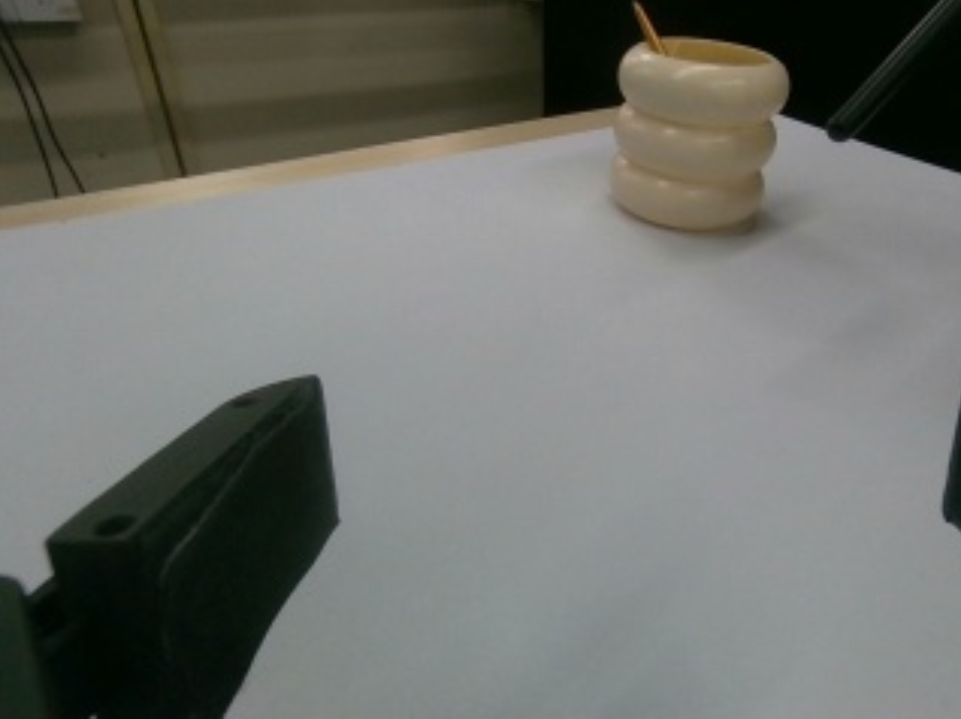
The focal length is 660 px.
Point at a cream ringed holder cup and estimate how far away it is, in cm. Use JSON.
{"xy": [705, 92], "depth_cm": 36.4}
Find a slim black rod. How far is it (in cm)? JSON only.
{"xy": [868, 98], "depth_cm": 26.3}
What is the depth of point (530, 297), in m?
0.337
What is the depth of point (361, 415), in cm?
25.4
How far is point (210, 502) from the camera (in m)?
0.066
